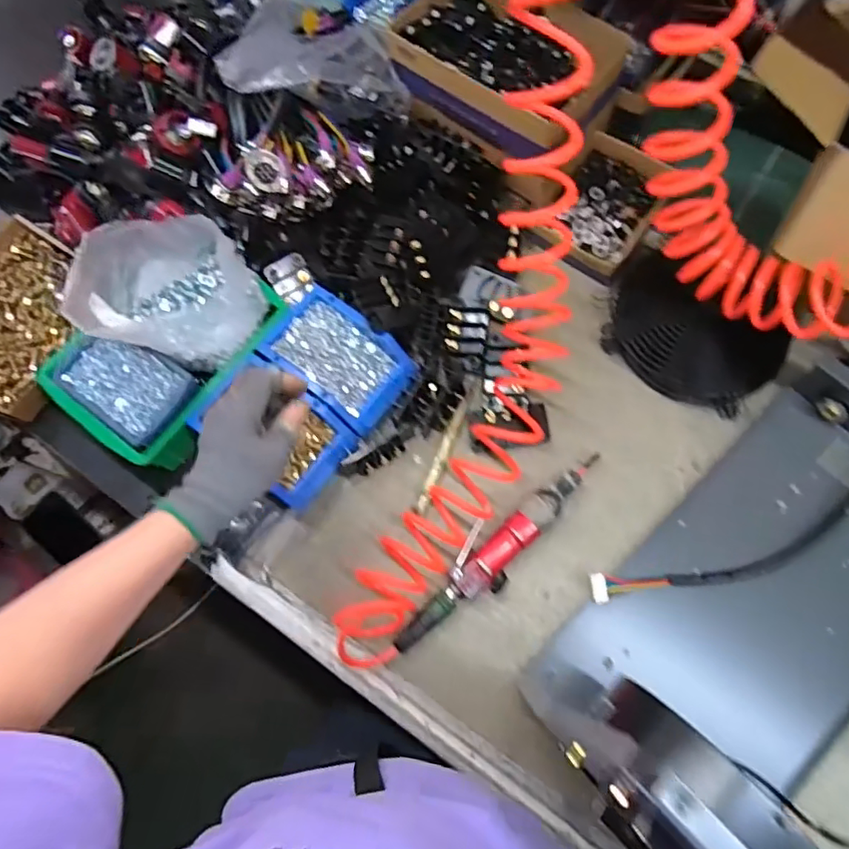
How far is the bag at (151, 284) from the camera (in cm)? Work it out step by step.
Edges: (60, 298), (268, 299)
Real size ≈ 22.0 cm
Size in pixels = sqrt((268 - 60)^2 + (299 - 298)^2) = 208 px
Focal length ≈ 580 px
Distance from the camera = focal length * real size / size in pixels = 580 * 22.0 / 208 = 61.3 cm
